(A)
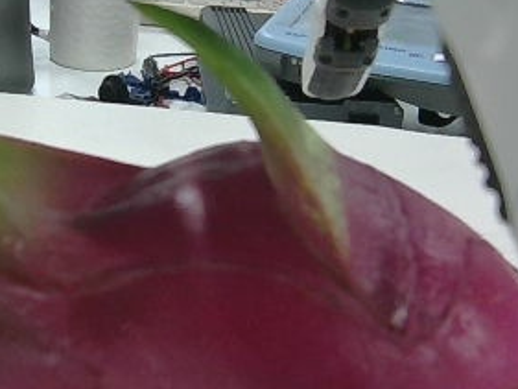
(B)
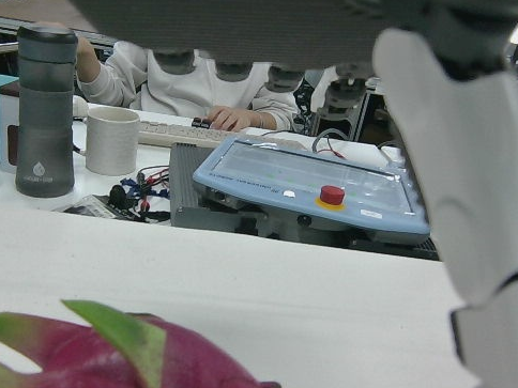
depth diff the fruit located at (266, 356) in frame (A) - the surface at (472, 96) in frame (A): 5 cm.
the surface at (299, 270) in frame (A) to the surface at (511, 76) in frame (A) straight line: 7 cm.
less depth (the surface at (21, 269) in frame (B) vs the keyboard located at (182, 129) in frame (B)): The surface at (21, 269) in frame (B).
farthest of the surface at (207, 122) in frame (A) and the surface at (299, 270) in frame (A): The surface at (207, 122) in frame (A).
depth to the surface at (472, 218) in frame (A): 39 cm.
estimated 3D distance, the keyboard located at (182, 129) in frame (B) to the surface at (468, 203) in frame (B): 97 cm.
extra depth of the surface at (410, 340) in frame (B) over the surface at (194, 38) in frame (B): 32 cm.
